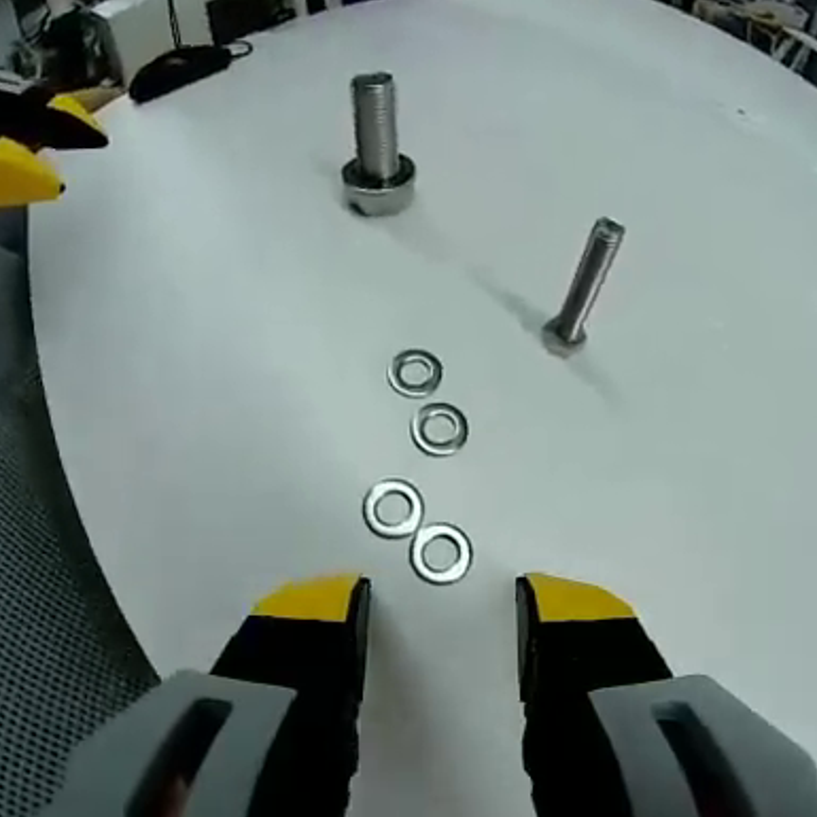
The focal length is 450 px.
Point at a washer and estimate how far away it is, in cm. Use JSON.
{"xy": [429, 533], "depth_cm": 13.7}
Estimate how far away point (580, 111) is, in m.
0.270
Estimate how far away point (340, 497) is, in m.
0.143
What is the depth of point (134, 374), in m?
0.167
